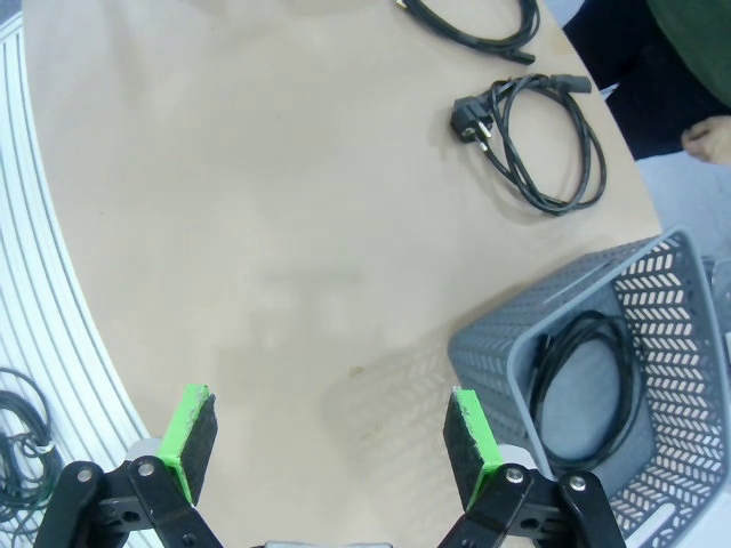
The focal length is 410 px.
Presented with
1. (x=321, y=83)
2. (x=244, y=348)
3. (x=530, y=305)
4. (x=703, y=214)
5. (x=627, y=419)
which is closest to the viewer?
(x=530, y=305)

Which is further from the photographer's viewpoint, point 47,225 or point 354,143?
point 47,225

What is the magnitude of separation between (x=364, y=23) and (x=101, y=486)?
42.8 cm

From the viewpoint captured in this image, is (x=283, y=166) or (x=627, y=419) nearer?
(x=283, y=166)

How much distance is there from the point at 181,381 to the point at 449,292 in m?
0.24

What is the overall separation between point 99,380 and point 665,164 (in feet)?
6.84

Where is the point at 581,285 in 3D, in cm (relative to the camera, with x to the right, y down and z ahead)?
(15.8, 0.2, 27.5)

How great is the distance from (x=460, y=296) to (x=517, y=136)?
0.18 metres

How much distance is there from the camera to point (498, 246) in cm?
37.6

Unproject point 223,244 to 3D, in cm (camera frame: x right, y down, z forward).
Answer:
(-11.9, -3.2, 33.2)

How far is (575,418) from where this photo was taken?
1.247 ft

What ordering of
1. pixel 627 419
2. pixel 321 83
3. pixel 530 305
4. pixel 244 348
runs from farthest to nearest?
pixel 627 419, pixel 321 83, pixel 244 348, pixel 530 305

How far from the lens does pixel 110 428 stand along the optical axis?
434 millimetres

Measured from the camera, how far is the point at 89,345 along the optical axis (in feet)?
1.43

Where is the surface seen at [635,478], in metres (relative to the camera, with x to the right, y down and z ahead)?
(0.327, 0.237, 0.388)

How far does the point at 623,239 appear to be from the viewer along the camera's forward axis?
1.334ft

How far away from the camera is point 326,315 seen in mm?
344

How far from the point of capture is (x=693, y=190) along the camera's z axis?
1507 millimetres

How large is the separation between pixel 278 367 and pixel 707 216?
2.15 meters

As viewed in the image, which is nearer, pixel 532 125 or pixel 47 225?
pixel 532 125

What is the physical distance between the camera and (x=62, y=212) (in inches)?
12.02

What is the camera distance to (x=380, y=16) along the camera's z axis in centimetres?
36.7

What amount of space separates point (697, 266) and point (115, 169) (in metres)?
0.52
